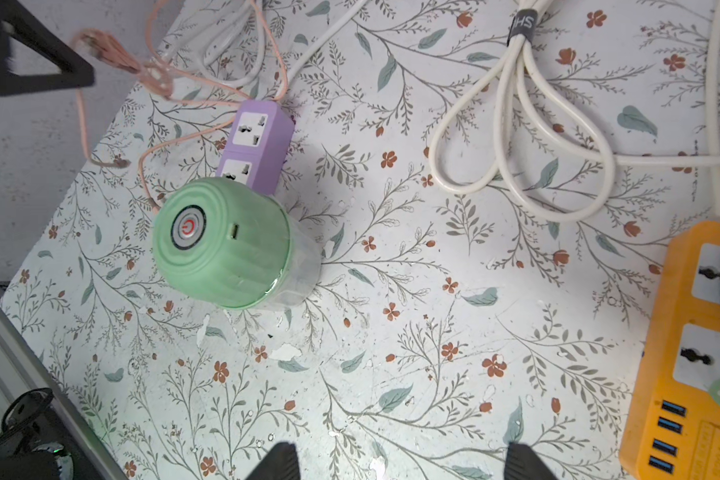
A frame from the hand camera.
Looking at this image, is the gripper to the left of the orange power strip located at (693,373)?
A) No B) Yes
B)
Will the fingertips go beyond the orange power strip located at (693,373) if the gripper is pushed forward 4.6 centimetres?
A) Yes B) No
B)
